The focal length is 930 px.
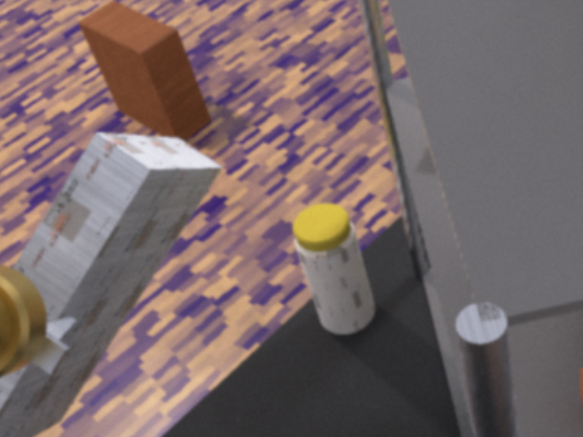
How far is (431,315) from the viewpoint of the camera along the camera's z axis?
0.991 m

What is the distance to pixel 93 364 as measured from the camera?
0.953m

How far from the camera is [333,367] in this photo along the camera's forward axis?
974 mm

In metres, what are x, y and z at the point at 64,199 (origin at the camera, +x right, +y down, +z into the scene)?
(-0.175, -0.015, 0.765)

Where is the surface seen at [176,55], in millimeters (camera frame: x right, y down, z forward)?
(-265, -381, 2249)

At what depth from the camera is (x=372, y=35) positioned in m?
0.806

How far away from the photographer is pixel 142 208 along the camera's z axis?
0.788m

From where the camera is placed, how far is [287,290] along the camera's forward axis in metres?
1.950

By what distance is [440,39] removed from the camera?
0.430 m

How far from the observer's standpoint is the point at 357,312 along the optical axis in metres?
0.974

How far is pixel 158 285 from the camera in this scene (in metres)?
2.045
